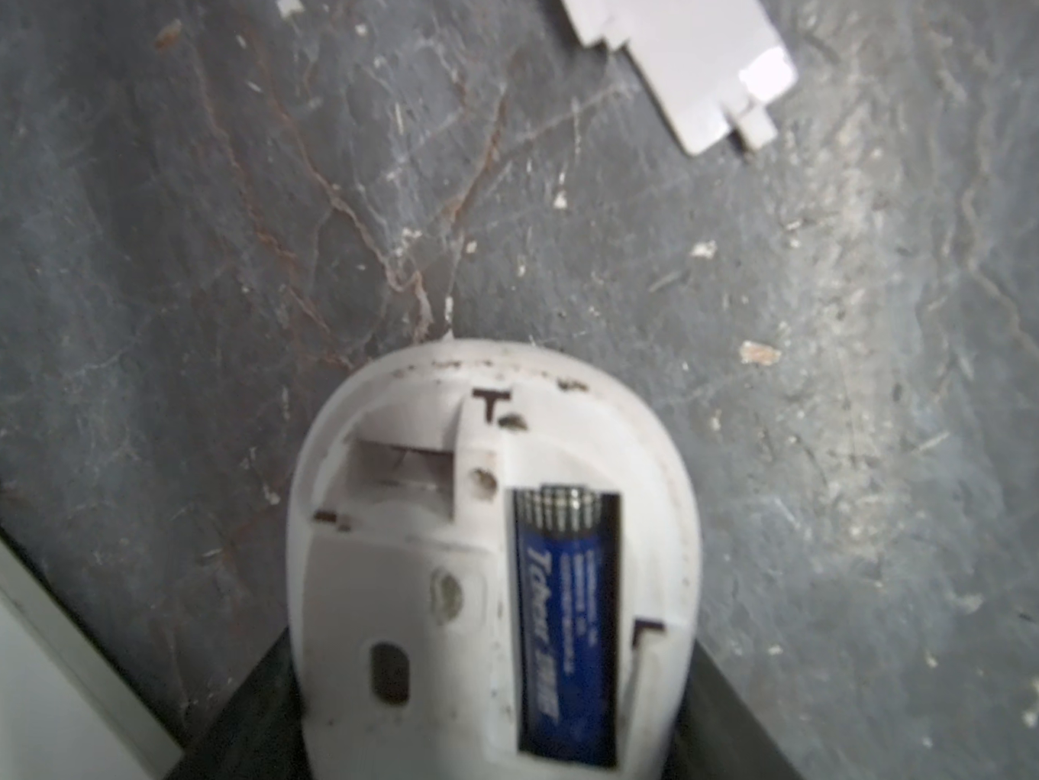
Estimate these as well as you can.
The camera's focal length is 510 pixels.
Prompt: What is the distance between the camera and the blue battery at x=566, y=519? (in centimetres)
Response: Roughly 6.9 cm.

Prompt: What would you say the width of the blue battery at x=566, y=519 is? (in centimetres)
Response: The blue battery at x=566, y=519: about 1.3 cm.

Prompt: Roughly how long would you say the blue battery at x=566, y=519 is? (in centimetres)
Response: Somewhere around 3.8 cm.

